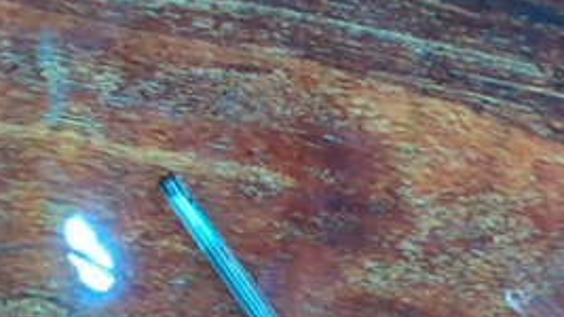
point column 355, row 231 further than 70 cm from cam Nope
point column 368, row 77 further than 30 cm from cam Yep
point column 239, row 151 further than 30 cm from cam Yep
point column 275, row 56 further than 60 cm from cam Nope
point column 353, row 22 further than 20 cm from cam Yep
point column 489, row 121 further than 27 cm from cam Yep
